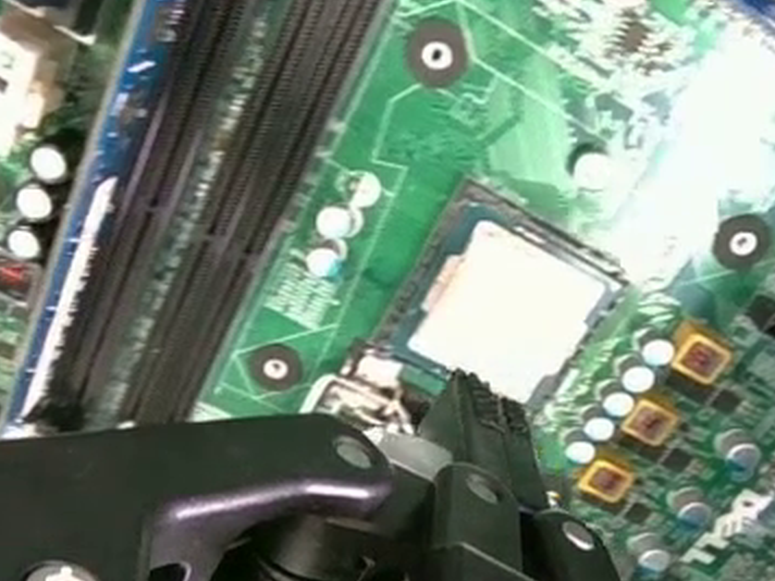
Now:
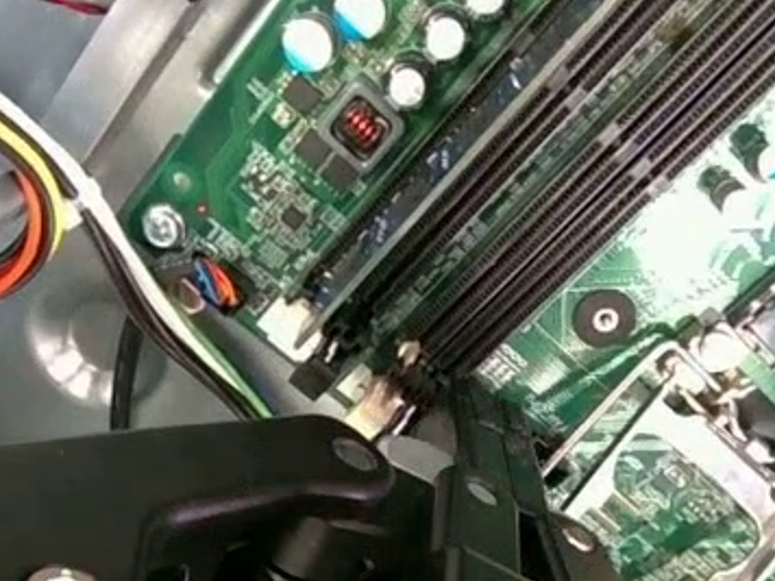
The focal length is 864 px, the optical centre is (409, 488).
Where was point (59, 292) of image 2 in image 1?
out of view
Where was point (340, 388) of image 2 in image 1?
hidden
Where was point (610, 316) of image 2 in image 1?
[279, 365]
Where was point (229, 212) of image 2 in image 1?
out of view
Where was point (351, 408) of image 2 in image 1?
hidden
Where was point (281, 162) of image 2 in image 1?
out of view
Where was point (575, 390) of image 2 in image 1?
hidden
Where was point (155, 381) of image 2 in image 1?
out of view
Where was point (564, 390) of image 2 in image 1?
hidden
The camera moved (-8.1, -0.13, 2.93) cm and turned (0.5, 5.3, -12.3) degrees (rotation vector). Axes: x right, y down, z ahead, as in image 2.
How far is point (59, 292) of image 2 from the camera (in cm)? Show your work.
Same point in image 1: out of view, so can't triangulate
Depth by eye ~ 17.9 cm
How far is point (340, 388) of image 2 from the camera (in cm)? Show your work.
Same point in image 1: hidden, so can't triangulate
Depth by eye ~ 16.1 cm
